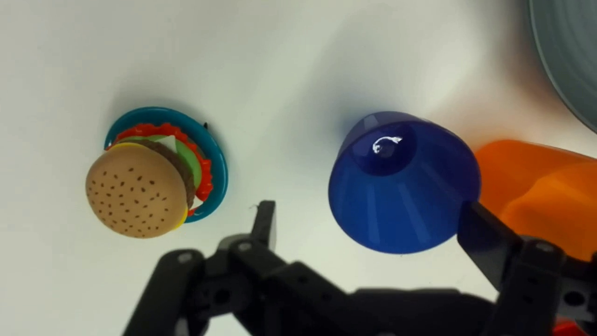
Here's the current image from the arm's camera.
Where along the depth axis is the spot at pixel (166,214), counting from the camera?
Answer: 22.1 cm
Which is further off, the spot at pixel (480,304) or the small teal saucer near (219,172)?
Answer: The small teal saucer near (219,172)
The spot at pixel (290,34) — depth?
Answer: 22.9 cm
